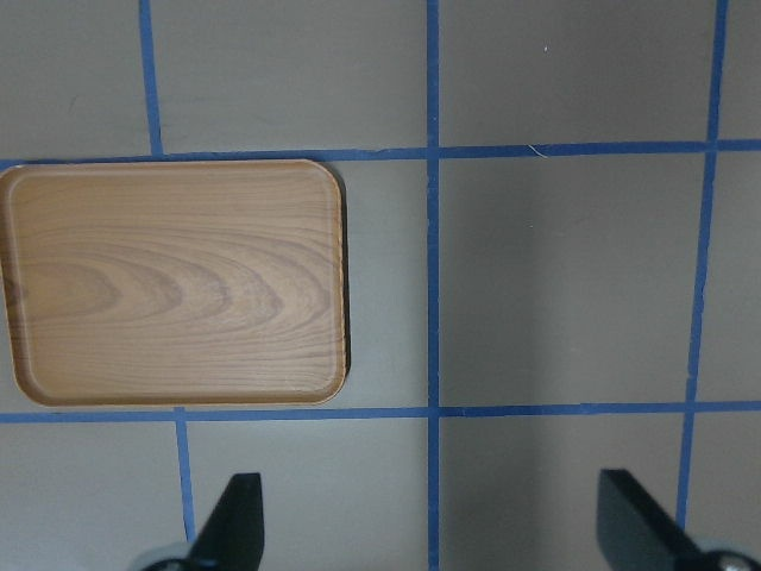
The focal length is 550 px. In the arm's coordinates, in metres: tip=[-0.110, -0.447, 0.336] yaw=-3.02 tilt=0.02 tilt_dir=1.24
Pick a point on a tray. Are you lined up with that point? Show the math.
Tray: pixel (164, 282)
Going straight down, the gripper lands at: (402, 301)
Offset right in the image: about -0.218 m
Offset up in the image: about 0.022 m
Image right, in the arm's axes = (cos(yaw), sin(yaw)) = (cos(-3.02), sin(-3.02)) = (-0.993, -0.121)
Image up, in the arm's axes = (-sin(yaw), cos(yaw)) = (0.121, -0.993)
Move = offset right * image right + offset up * image up = -0.218 * (-0.993, -0.121) + 0.022 * (0.121, -0.993) = (0.219, 0.005) m
Target = tip + move = (-0.110, -0.447) + (0.219, 0.005) = (0.109, -0.442) m
Distance to move = sqrt(0.219^2 + 0.005^2) = 0.219 m
Lined up (within 0.02 m)? 0.219 >= 0.02, so no
